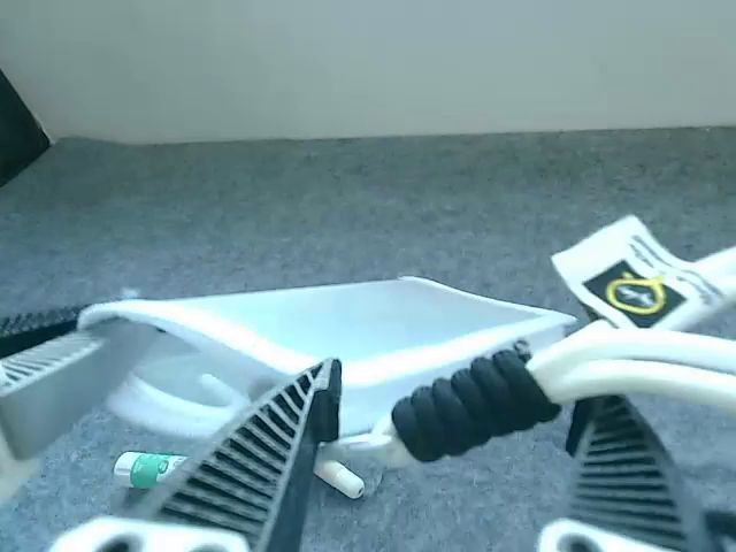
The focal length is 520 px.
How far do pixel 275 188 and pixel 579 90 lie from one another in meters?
0.31

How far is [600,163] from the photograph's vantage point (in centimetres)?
46.3

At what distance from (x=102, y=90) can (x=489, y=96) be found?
47.5cm

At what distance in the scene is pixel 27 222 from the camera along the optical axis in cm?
58.1

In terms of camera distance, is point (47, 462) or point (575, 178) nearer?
point (47, 462)

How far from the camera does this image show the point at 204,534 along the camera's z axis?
75mm

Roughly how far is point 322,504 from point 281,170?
380 millimetres

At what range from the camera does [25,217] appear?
0.59m

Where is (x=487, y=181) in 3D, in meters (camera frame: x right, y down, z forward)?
(0.095, -0.088, 0.478)

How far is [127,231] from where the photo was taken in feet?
1.73

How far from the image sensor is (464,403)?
11.5cm

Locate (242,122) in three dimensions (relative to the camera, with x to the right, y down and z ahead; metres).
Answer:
(-0.171, -0.185, 0.625)

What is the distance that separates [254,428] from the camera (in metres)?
0.10

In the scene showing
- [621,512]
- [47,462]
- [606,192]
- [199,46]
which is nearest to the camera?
[621,512]

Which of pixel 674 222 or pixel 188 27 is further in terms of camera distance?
pixel 188 27

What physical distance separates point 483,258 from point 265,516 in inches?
13.25

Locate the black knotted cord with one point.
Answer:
(472, 403)

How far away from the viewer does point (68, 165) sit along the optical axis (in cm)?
66.9
